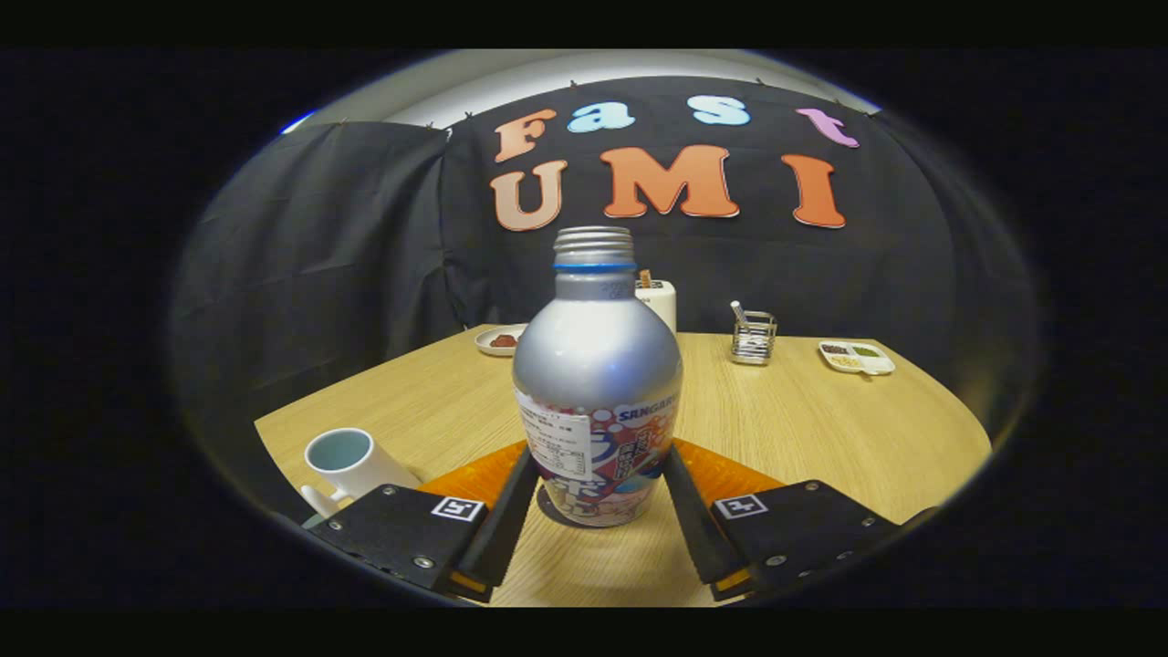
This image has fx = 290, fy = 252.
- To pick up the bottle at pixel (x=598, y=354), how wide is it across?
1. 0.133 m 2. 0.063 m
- 2
